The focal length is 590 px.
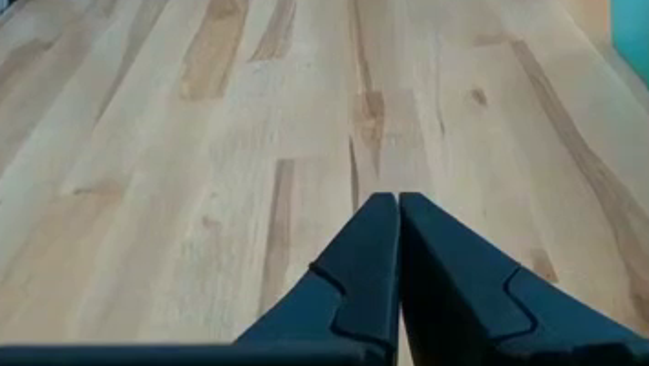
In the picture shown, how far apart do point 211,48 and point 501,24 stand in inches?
9.18

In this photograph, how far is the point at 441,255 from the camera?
0.264 ft

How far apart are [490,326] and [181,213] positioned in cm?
28.1

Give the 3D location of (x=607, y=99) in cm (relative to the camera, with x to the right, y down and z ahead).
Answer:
(17.3, -5.1, 35.1)

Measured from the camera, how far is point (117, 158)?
0.378m

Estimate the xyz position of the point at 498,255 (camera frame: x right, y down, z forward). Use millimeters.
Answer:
(23, 10, 80)

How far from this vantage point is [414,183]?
319 mm

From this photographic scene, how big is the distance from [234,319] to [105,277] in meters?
0.076

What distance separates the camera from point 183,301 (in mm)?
280

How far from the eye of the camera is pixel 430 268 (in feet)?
0.275

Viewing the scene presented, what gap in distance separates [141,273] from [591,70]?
30.0 centimetres

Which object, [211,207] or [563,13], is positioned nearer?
[211,207]

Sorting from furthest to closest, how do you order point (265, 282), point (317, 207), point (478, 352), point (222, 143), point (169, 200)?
point (222, 143) > point (169, 200) > point (317, 207) > point (265, 282) > point (478, 352)

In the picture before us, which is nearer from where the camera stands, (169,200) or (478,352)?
(478,352)

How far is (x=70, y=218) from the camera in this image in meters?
0.338

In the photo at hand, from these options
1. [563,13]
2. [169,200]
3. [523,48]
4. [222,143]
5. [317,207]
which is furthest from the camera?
[563,13]

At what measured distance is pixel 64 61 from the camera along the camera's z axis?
0.505 metres

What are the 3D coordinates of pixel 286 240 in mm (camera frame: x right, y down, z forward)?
(-19, 28, 300)

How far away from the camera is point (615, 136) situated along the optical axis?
0.324m

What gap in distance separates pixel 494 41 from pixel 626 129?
13.3 cm

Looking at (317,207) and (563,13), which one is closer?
(317,207)

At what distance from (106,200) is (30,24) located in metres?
0.335

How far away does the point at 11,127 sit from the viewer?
0.426 meters
